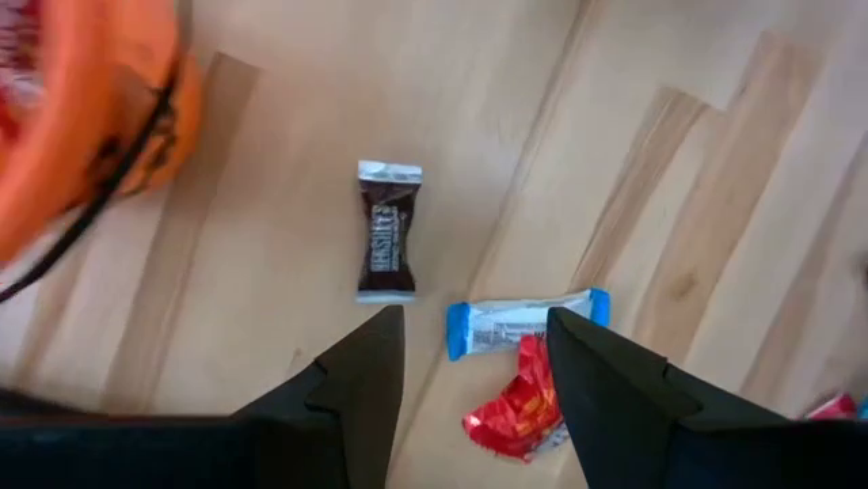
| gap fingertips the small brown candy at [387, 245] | 11.8 centimeters |
